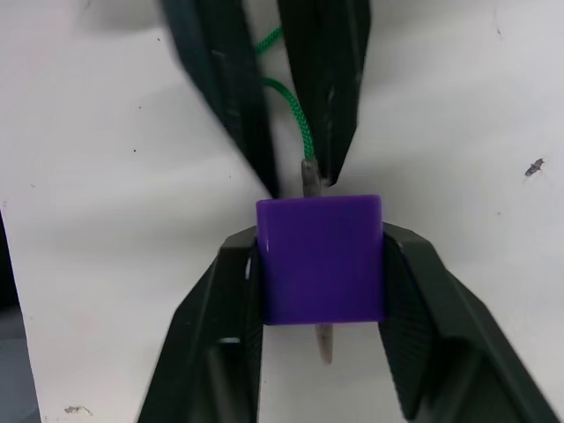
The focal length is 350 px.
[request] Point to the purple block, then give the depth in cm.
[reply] (321, 257), 7.7cm
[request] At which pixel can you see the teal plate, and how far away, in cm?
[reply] This image doesn't seem to have a teal plate in it.
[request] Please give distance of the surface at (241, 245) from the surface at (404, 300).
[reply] 3.6cm
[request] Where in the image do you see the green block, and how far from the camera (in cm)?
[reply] I can't see the green block here.
